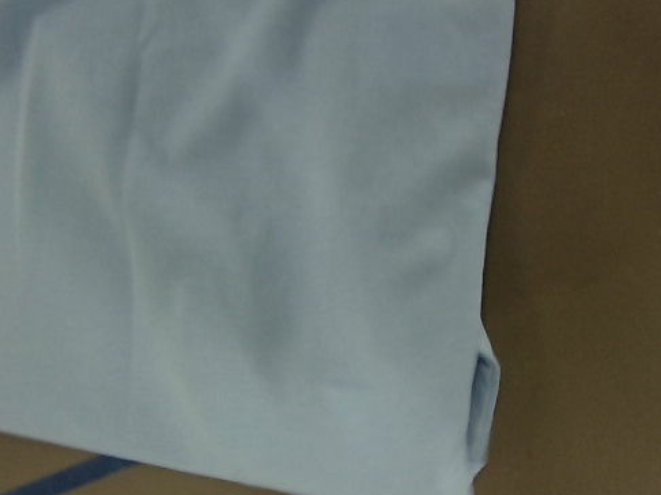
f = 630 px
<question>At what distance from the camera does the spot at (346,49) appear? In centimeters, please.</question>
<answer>24.0 centimeters</answer>
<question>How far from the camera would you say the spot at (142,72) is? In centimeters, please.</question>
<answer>25.8 centimeters</answer>
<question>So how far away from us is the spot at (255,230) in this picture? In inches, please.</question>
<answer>10.1 inches</answer>
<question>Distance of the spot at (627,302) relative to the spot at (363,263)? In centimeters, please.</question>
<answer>9.9 centimeters</answer>
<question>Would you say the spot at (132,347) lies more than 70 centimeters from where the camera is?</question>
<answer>no</answer>
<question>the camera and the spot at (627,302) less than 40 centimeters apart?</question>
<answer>yes</answer>
